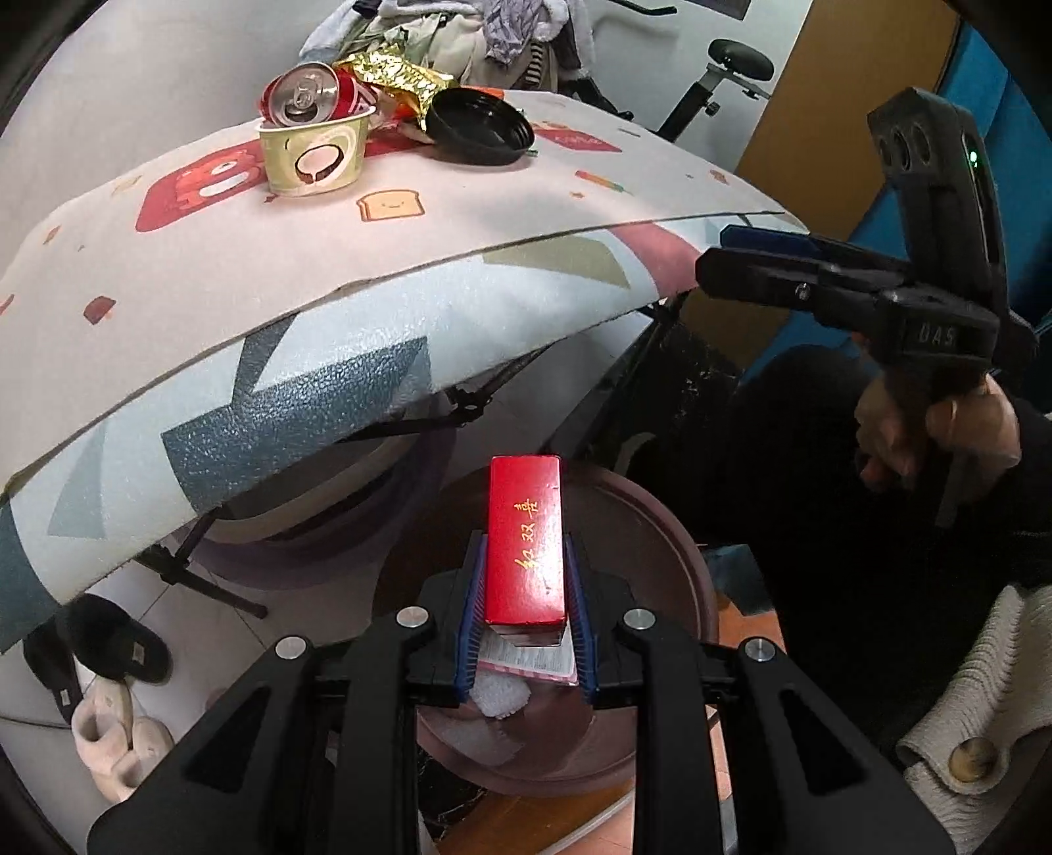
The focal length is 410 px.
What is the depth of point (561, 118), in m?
0.435
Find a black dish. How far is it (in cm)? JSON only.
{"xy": [473, 125], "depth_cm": 26.5}
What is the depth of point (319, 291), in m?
0.162
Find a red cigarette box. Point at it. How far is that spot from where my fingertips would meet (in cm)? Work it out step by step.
Where the fingertips would meet: at (522, 542), depth: about 13.1 cm
Red cigarette box: at (524, 550), depth: about 11.1 cm
Ahead = object depth - fingertip depth = 11.1 - 13.1 = -2.0 cm
Right of the fingertips: about 0.1 cm
Down from the fingertips: about -0.3 cm
Total distance = sqrt(ahead^2 + right^2 + down^2) = sqrt((-2.0)^2 + 0.1^2 + (-0.3)^2) = 2.0 cm
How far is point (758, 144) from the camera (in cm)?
60.4
